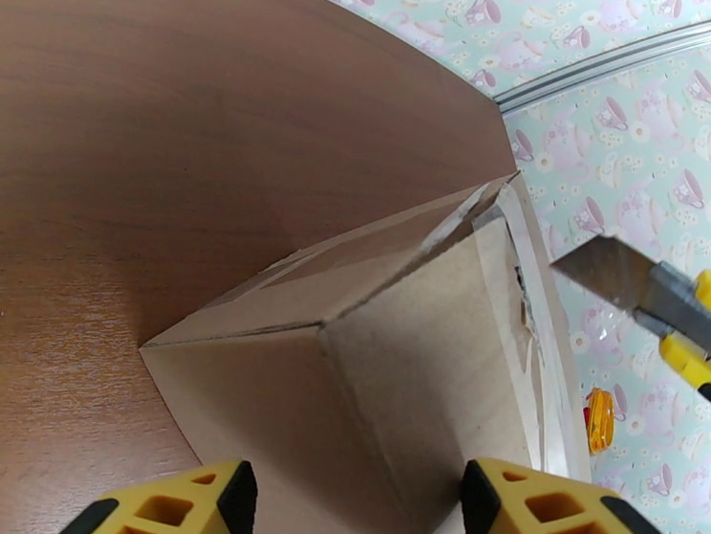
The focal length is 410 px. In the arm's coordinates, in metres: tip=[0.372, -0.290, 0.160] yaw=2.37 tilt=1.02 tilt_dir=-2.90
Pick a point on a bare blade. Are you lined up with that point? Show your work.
Bare blade: pixel (615, 272)
Where the gripper would land if it went straight down: (371, 472)
Error right in the image ≈ 0.037 m
Error up in the image ≈ 0.046 m
Image right, in the arm's axes = (cos(yaw), sin(yaw)) = (cos(2.37), sin(2.37)) = (-0.717, 0.697)
Image up, in the arm's axes = (-sin(yaw), cos(yaw)) = (-0.697, -0.717)
Move = error right × image right + error up × image up = 0.037 × (-0.717, 0.697) + 0.046 × (-0.697, -0.717) = (-0.059, -0.007) m
Target = tip + move = (0.372, -0.290) + (-0.059, -0.007) = (0.313, -0.297) m
Length of the move = √((-0.059)² + (-0.007)²) = 0.059 m
Lined up (within 0.02 m)? 0.059 ≥ 0.02, so no
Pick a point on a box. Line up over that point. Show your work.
Box: pixel (382, 356)
Where the gripper would land if it went straight down: (371, 472)
Error right in the image ≈ -0.010 m, ignoring height (the point only appears right of the landing spot because of the viewpoint)
Error up in the image ≈ 0.028 m
Image right, in the arm's axes = (cos(yaw), sin(yaw)) = (cos(2.37), sin(2.37)) = (-0.717, 0.697)
Image up, in the arm's axes = (-sin(yaw), cos(yaw)) = (-0.697, -0.717)
Move = error right × image right + error up × image up = -0.010 × (-0.717, 0.697) + 0.028 × (-0.697, -0.717) = (-0.012, -0.027) m
Target = tip + move = (0.372, -0.290) + (-0.012, -0.027) = (0.360, -0.317) m
Length of the move = √((-0.012)² + (-0.027)²) = 0.030 m
Already lined up (within 0.02 m)? 0.030 ≥ 0.02, so no
